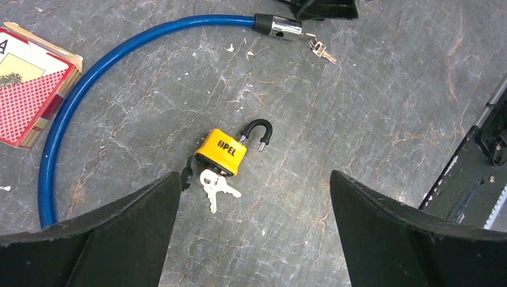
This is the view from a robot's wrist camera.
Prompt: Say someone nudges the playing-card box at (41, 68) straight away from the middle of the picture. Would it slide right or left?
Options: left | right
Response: left

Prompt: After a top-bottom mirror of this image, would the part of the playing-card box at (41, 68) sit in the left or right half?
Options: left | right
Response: left

